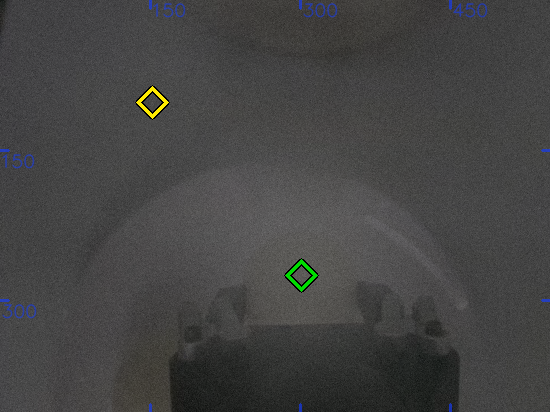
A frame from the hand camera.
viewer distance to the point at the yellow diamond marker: 35.8 centimeters
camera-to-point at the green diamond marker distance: 23.0 centimeters
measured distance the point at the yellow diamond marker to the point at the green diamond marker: 23.2 centimeters
